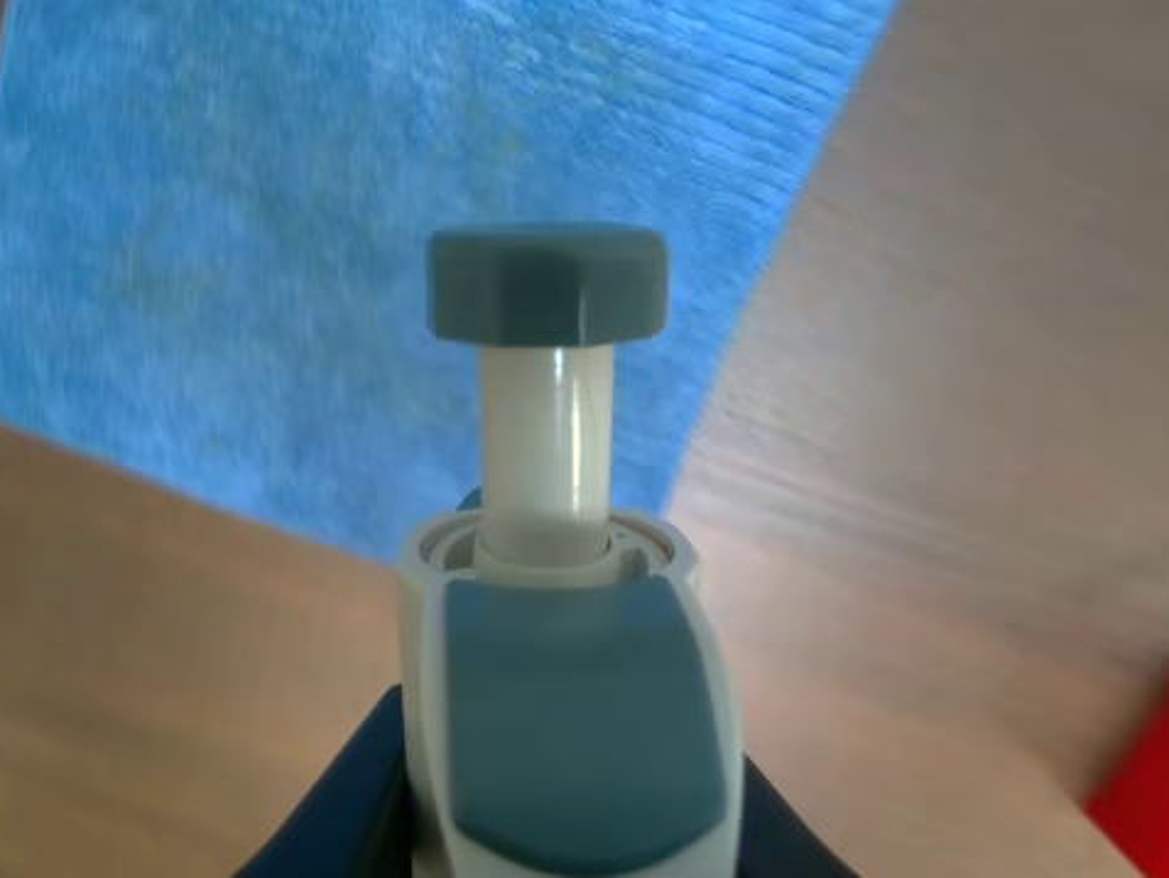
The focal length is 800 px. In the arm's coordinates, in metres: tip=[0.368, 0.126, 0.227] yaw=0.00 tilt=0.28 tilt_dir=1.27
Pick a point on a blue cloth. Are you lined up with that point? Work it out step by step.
Blue cloth: pixel (243, 141)
Spot straight below the gripper: (510, 413)
Gap right in the image ≈ -0.101 m
Gap up in the image ≈ 0.105 m
Image right, in the arm's axes = (cos(yaw), sin(yaw)) = (cos(0.00), sin(0.00)) = (1.000, 0.000)
Image up, in the arm's axes = (-sin(yaw), cos(yaw)) = (0.000, 1.000)
Move = gap right * image right + gap up * image up = -0.101 * (1.000, 0.000) + 0.105 * (0.000, 1.000) = (-0.101, 0.105) m
New position = tip + move = (0.368, 0.126) + (-0.101, 0.105) = (0.267, 0.231) m
Distance to move = sqrt((-0.101)^2 + 0.105^2) = 0.146 m
Lined up (within 0.02 m)? 0.146 >= 0.02, so no
